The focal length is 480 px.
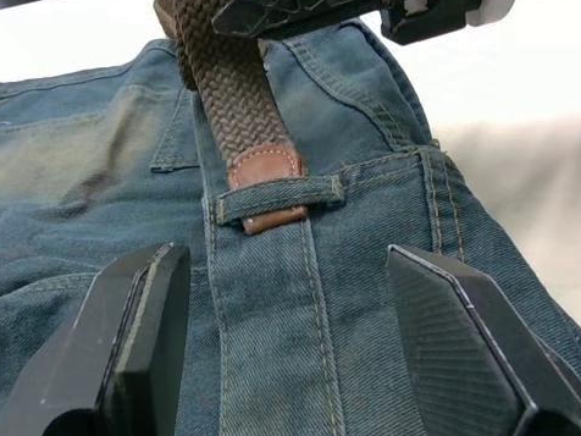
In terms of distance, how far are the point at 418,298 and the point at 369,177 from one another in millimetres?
128

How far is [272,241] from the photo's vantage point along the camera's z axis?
19.8cm

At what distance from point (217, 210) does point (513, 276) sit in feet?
0.39

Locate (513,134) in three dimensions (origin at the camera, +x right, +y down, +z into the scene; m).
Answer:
(0.120, -0.045, 0.269)

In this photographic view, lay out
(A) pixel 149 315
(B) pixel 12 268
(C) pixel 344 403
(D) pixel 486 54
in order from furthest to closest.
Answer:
(D) pixel 486 54 → (B) pixel 12 268 → (C) pixel 344 403 → (A) pixel 149 315

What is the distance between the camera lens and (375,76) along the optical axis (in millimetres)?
295

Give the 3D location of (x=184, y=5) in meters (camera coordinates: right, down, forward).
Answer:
(-0.048, -0.096, 0.218)

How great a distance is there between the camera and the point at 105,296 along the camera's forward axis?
0.222 ft

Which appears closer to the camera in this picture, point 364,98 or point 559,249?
point 559,249

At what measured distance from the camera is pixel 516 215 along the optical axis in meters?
0.22

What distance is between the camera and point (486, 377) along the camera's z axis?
63 millimetres

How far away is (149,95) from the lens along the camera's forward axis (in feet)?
1.12

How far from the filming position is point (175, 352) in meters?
0.08

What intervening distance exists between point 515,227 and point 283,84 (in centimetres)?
16.9

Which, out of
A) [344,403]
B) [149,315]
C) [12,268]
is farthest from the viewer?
[12,268]

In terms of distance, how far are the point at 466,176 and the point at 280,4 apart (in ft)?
0.41

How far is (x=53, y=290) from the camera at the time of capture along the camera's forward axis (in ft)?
0.66

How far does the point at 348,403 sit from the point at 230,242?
0.269 feet

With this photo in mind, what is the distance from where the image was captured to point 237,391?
0.558ft

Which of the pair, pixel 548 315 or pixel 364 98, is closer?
pixel 548 315

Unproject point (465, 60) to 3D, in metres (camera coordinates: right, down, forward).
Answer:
(0.118, -0.107, 0.336)

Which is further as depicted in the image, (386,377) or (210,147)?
(210,147)

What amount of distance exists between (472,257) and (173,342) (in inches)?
5.40
